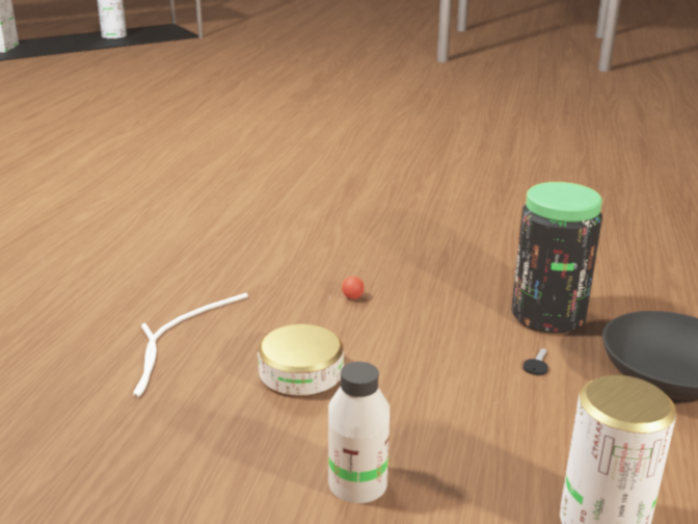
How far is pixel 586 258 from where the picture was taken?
0.864m

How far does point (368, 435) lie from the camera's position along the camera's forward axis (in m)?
0.639

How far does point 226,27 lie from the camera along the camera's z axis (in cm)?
239.9

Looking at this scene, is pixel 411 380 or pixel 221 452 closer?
pixel 221 452

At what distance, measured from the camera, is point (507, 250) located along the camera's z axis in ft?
3.574

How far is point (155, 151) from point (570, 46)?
4.080 ft

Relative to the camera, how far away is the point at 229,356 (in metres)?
0.859

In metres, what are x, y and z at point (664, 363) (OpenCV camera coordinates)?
(0.321, 0.103, 0.848)

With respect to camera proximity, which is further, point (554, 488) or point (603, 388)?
point (554, 488)

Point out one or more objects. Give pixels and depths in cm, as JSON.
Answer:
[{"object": "bowl", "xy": [677, 354], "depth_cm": 86.1}, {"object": "ball", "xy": [352, 287], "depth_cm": 95.3}, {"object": "bottle", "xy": [358, 436], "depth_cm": 63.8}]

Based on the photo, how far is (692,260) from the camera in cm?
106.6

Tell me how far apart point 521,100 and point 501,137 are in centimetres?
25.9

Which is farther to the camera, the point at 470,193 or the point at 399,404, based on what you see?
the point at 470,193

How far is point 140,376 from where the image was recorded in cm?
82.3

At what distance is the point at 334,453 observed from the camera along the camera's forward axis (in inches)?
25.89

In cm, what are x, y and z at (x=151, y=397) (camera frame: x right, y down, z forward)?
(-19.2, 13.2, 79.3)

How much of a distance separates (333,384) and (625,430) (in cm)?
31.1

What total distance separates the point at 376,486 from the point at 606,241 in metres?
0.589
